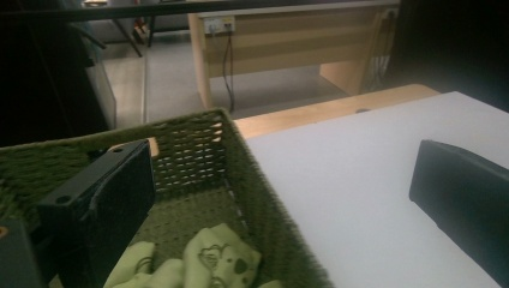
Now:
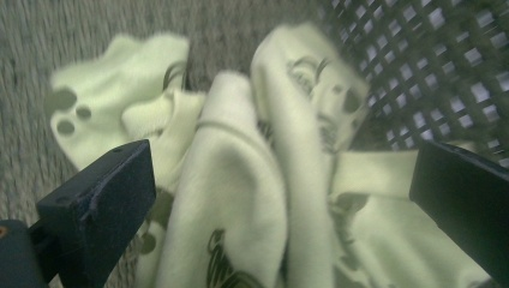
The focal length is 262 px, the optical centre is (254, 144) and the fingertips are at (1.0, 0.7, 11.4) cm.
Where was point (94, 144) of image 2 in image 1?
out of view
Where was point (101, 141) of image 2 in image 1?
out of view
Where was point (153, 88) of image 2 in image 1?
[127, 274]
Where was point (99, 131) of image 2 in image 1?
out of view
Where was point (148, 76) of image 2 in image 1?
[126, 267]
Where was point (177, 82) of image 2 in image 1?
[143, 268]
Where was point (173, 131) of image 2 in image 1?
out of view
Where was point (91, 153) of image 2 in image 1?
out of view
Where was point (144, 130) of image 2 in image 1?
out of view
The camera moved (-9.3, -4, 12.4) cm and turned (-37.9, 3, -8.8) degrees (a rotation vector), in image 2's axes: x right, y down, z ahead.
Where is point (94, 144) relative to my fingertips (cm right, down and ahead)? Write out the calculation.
Match in image 1: out of view, so can't triangulate
Depth by eye ≈ 16.3 cm
Right of the camera = (x - centre x) · depth / focal length = (94 - 254) · 16.3 / 262 = -10.0 cm
Down from the camera = (y - centre y) · depth / focal length = (144 - 144) · 16.3 / 262 = 0.0 cm
Offset = (right, down, depth) - fingertips = (-10.0, 0.0, 16.3) - (1.0, 0.7, 11.4) = (-11.0, -0.7, 4.9) cm
Between the fingers? no
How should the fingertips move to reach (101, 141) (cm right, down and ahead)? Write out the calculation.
Match in image 1: out of view, so can't triangulate
Depth by eye ≈ 16.4 cm
Right of the camera = (x - centre x) · depth / focal length = (101 - 254) · 16.4 / 262 = -9.6 cm
Down from the camera = (y - centre y) · depth / focal length = (141 - 144) · 16.4 / 262 = -0.2 cm
Offset = (right, down, depth) - fingertips = (-9.6, -0.2, 16.4) - (1.0, 0.7, 11.4) = (-10.6, -0.9, 5.0) cm
Between the fingers? no
